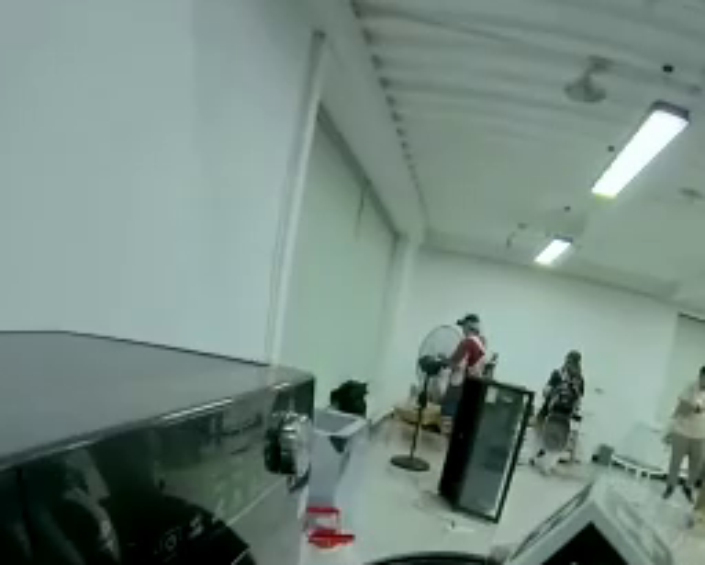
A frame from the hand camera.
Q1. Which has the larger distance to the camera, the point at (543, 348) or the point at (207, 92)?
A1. the point at (543, 348)

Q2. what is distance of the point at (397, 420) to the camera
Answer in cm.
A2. 529 cm

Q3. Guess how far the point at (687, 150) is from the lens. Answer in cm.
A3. 249 cm

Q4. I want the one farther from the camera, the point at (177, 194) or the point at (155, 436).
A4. the point at (177, 194)

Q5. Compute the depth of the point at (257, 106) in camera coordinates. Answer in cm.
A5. 175 cm

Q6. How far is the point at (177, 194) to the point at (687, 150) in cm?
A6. 303 cm

